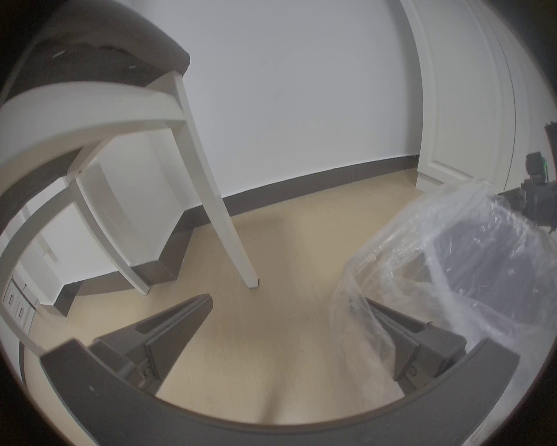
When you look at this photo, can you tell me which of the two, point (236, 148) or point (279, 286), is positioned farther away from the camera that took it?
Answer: point (236, 148)
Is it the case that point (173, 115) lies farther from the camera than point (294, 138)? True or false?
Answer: false
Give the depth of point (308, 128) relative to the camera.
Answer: 20.8 inches
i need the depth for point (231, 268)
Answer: 15.9 inches
